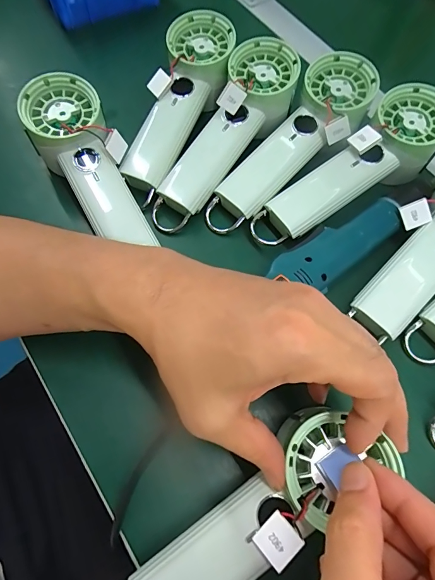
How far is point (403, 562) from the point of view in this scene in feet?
0.587

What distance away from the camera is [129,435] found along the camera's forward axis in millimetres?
261

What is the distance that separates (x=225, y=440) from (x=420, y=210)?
0.236 meters

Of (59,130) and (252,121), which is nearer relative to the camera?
(59,130)

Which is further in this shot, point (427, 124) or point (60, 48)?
point (60, 48)

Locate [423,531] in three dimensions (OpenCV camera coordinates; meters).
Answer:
(0.088, 0.102, 0.159)

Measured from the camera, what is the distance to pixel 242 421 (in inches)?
7.25

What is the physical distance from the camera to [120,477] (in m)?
0.250

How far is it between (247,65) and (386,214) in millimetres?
182

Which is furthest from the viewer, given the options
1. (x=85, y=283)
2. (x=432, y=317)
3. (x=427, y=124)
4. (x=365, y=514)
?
(x=427, y=124)

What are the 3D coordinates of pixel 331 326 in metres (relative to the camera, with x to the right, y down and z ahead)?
(0.052, 0.017, 0.168)

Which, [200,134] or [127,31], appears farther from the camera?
[127,31]

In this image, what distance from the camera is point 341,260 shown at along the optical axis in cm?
28.3

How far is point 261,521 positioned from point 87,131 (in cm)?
29.3

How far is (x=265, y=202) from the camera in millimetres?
309

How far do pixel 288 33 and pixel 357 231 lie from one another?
1.227 feet

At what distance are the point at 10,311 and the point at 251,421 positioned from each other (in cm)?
15.7

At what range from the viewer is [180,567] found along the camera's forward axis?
8.14 inches

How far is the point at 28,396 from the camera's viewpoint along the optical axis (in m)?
0.379

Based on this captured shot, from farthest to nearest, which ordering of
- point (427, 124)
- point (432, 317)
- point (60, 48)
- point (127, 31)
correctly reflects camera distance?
1. point (60, 48)
2. point (127, 31)
3. point (427, 124)
4. point (432, 317)

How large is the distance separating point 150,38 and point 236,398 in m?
0.437

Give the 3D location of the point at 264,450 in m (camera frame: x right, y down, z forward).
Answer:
(0.024, 0.084, 0.193)

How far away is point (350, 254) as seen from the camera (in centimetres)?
28.7
